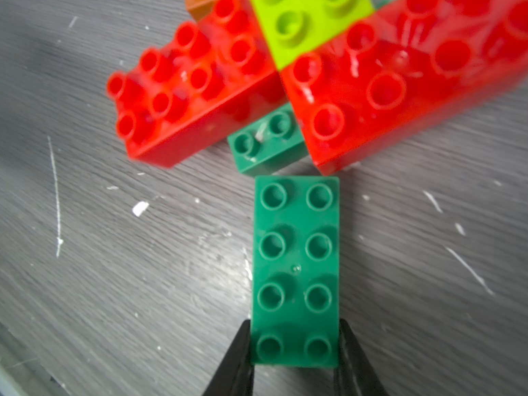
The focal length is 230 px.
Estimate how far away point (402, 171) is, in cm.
9.4
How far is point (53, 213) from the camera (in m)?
0.154
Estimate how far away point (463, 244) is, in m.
0.086
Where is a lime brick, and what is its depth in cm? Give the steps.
Position in the image: (296, 249)
Endpoints: (252, 271), (338, 272)
Size in the image = √((338 − 252)² + (272 − 271)²) = 86 px
True size ≈ 3.0 cm
Distance = focal length × true size / size in the image = 230 × 3.0 / 86 = 8.0 cm
